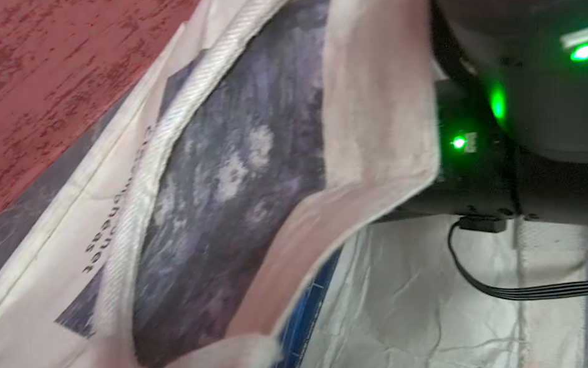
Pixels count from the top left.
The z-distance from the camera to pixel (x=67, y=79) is 53.9 centimeters.
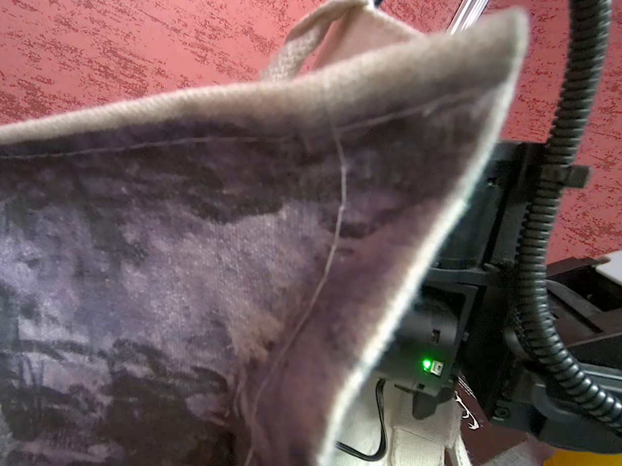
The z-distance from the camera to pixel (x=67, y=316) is 9.4 centimeters.
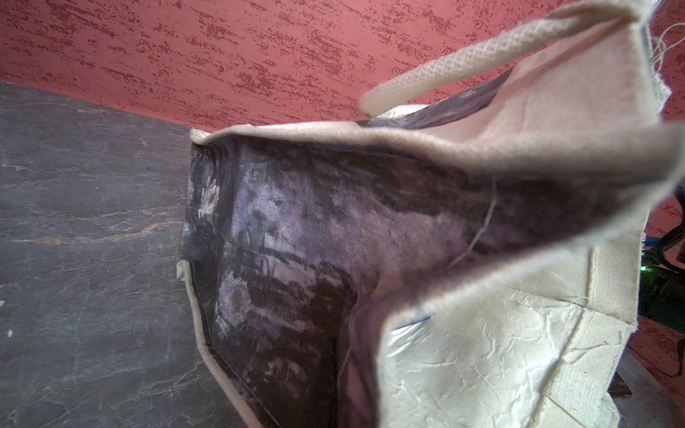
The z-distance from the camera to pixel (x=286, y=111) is 52.7 centimeters.
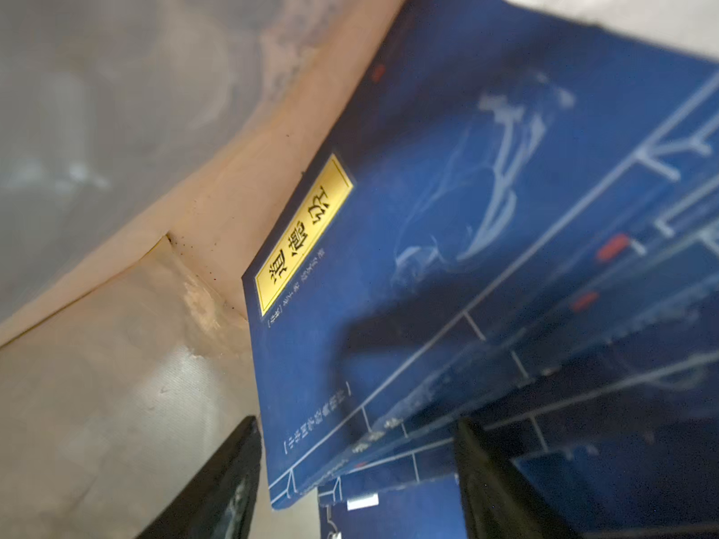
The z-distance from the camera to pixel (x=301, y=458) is 11.5 centimeters.
